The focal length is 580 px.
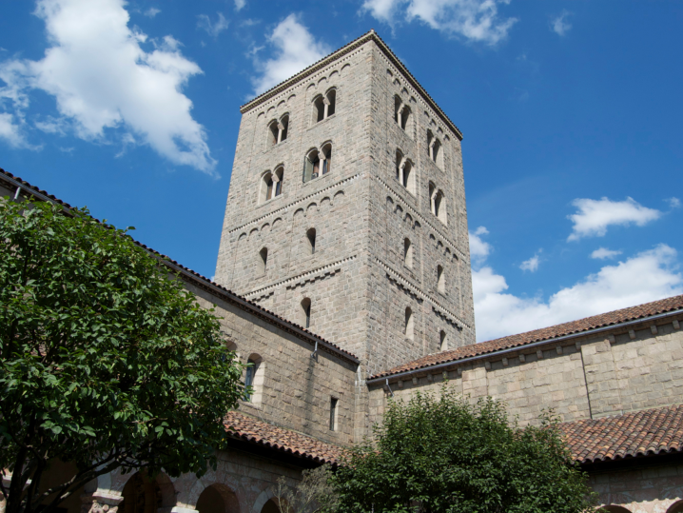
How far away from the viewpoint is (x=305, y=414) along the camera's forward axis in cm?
1847

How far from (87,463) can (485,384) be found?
13073mm

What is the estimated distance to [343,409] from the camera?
65.9 feet

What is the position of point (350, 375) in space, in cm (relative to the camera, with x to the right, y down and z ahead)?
(33, 431, 2088)

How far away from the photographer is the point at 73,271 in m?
8.38

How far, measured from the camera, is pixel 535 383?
17578mm

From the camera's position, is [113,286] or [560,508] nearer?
[113,286]

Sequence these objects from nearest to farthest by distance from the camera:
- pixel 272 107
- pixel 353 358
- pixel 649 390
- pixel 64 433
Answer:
1. pixel 64 433
2. pixel 649 390
3. pixel 353 358
4. pixel 272 107

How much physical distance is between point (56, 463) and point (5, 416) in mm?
8529

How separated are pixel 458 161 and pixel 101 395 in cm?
2909

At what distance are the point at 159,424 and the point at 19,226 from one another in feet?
11.7

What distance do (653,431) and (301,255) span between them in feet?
49.3

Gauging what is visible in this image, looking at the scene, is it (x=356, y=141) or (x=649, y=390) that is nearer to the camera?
(x=649, y=390)

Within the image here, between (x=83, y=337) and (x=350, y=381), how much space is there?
13883mm

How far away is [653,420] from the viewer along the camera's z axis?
14.4 metres

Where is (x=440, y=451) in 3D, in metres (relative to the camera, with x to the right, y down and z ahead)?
(2.03, 3.98, 11.77)

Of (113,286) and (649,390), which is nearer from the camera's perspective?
(113,286)

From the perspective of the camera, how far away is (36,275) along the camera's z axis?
855 cm

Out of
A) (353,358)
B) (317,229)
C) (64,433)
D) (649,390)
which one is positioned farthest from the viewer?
(317,229)

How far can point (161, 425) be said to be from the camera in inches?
323

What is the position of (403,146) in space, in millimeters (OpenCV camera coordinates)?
(3109, -5506, 28734)

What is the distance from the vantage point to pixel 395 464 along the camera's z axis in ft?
39.1

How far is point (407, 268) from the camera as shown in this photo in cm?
2516
